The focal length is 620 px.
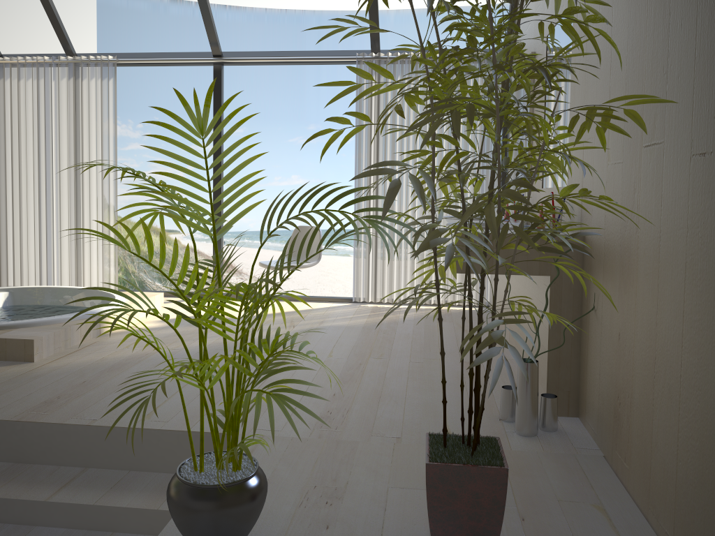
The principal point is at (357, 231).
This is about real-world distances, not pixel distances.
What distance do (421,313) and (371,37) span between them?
2286 millimetres

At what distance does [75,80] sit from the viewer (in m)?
5.39

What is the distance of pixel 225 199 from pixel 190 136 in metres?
14.3

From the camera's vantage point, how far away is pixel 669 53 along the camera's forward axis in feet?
5.58

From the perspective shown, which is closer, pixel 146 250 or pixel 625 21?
pixel 625 21

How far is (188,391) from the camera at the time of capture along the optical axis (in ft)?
9.44

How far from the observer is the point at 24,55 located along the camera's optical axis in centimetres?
558

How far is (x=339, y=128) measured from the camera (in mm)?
15546

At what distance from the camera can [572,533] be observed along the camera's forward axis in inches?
67.2

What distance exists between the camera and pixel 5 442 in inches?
97.8

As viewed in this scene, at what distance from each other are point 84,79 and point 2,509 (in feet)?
13.4

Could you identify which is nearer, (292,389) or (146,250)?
(292,389)

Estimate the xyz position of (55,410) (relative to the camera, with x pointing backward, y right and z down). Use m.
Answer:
(-2.61, -1.28, 0.76)

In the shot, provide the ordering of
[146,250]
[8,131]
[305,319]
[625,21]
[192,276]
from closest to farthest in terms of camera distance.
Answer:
[192,276], [625,21], [305,319], [8,131], [146,250]

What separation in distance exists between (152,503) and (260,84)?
14.1 metres

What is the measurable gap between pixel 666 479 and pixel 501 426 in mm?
883

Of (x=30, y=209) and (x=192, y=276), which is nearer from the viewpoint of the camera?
(x=192, y=276)

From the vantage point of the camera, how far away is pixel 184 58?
5.26 metres

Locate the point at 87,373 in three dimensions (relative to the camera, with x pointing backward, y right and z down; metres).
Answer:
(-3.14, -1.37, 0.73)

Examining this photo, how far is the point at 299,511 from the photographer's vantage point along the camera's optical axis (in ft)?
5.91

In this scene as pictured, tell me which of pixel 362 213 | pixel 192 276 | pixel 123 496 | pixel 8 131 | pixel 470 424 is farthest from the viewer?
pixel 8 131

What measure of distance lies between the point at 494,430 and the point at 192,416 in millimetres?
1234

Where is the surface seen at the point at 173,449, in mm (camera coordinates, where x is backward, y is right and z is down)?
(-2405, -716, 852)
